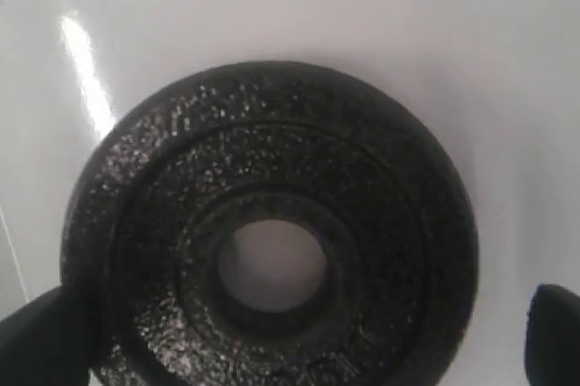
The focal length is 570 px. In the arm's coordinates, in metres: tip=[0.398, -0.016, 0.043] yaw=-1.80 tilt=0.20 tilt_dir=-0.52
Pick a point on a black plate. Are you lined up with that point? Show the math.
Black plate: pixel (269, 263)
Spot straight below the gripper: (300, 276)
Gap right in the image: about -0.008 m
Gap up in the image: about 0.003 m
Image right, in the arm's axes = (cos(yaw), sin(yaw)) = (cos(-1.80), sin(-1.80)) = (-0.227, -0.974)
Image up, in the arm's axes = (-sin(yaw), cos(yaw)) = (0.974, -0.227)
Move = gap right * image right + gap up * image up = -0.008 * (-0.227, -0.974) + 0.003 * (0.974, -0.227) = (0.005, 0.007) m
New position = tip + move = (0.398, -0.016) + (0.005, 0.007) = (0.403, -0.009) m
Distance to move = sqrt(0.005^2 + 0.007^2) = 0.009 m
Lined up (within 0.02 m)? 0.009 < 0.02, so yes
